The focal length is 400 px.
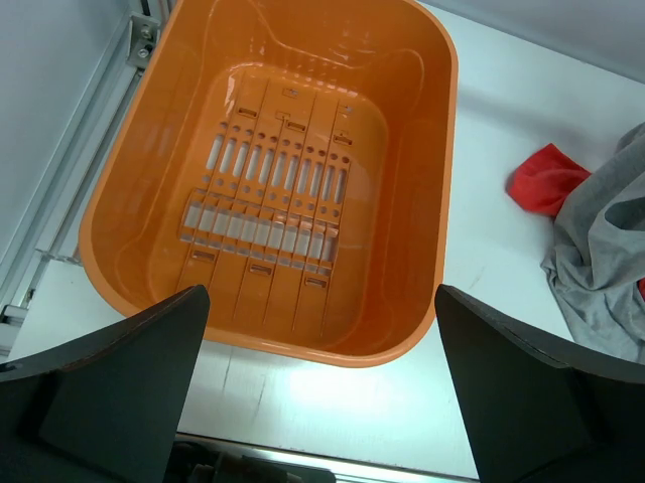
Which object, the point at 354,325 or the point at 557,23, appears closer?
the point at 354,325

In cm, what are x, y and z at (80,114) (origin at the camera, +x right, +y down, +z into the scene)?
(-29.6, -16.2, 47.3)

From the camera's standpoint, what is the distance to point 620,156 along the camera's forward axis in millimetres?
508

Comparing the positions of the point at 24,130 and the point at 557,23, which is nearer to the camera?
the point at 24,130

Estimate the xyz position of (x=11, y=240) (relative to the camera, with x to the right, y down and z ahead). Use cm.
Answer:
(-33.5, -0.7, 41.8)

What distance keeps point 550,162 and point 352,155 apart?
326 millimetres

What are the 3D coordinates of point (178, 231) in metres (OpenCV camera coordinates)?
(-0.160, -0.017, 0.432)

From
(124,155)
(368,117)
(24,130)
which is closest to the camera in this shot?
(124,155)

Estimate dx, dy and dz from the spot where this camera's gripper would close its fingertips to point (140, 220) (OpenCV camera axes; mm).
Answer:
(-173, -43, 224)

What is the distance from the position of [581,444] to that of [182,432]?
1.331ft

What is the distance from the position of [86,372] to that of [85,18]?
0.524 m

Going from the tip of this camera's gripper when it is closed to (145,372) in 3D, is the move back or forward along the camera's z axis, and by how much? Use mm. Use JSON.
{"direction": "back", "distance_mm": 50}

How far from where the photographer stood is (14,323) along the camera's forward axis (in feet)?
1.295

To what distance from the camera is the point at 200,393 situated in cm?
41.0

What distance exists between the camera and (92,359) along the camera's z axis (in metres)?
0.079

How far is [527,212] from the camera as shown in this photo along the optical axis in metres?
0.578

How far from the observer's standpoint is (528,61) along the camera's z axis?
0.679 metres

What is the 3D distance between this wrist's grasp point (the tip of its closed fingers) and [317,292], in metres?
0.303

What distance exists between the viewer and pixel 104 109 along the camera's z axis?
1.581ft

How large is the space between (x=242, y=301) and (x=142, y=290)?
10.1 centimetres

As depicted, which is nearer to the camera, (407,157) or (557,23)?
(407,157)

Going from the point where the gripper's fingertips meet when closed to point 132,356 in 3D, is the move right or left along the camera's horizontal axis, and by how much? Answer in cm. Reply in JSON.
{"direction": "left", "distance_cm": 4.4}

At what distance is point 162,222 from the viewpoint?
16.80 inches

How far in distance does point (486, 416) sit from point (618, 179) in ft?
1.763

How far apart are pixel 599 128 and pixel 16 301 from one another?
0.870 metres

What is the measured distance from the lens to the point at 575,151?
0.639 m

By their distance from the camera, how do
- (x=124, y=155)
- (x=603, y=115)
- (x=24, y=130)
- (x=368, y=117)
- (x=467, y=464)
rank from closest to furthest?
(x=124, y=155) < (x=24, y=130) < (x=467, y=464) < (x=368, y=117) < (x=603, y=115)
